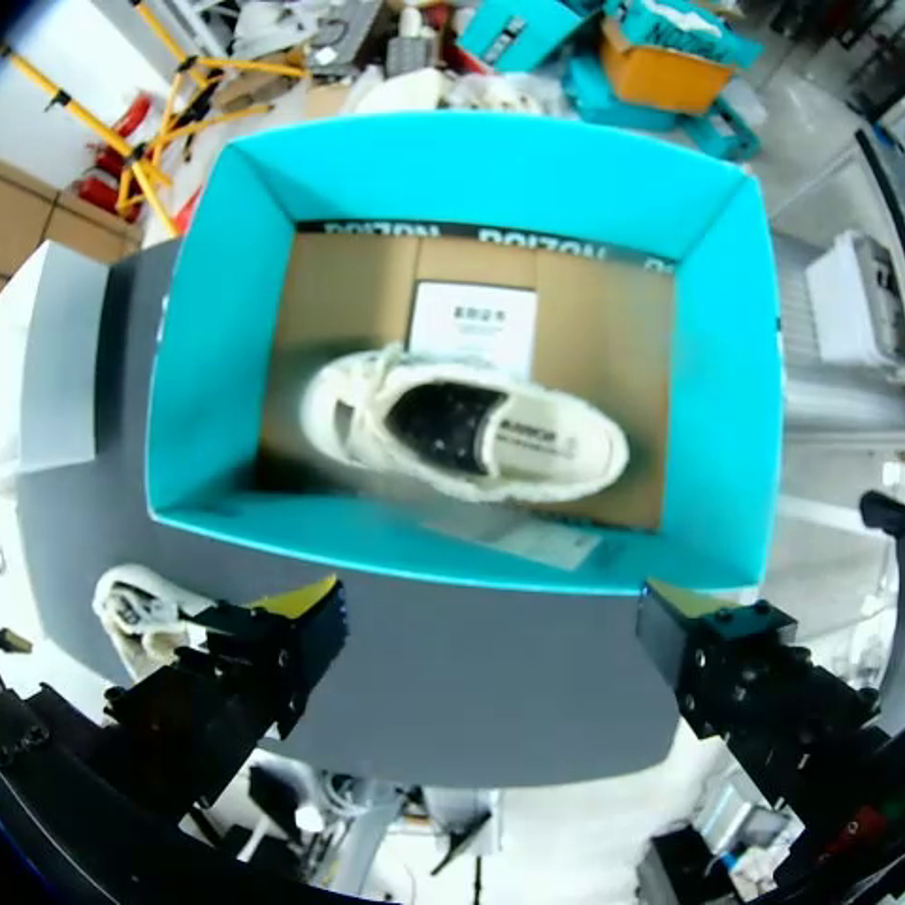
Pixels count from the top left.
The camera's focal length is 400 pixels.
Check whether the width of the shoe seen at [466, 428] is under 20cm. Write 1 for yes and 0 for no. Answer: 1
